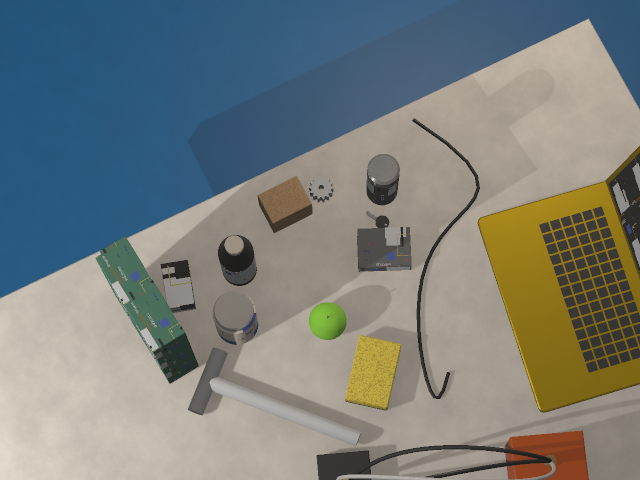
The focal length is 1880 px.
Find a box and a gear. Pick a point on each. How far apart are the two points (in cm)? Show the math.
Box: pixel (178, 286), depth: about 311.9 cm
Gear: pixel (321, 185), depth: about 317.8 cm
Offset in the image plane: about 29.1 cm
Depth offset = 317.8 - 311.9 = 5.9 cm
Total distance = sqrt(offset in the image plane^2 + depth offset^2) = sqrt(29.1^2 + 5.9^2) = 29.7 cm
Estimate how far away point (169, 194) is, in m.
4.107
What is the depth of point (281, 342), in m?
3.132
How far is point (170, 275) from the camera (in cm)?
312.4
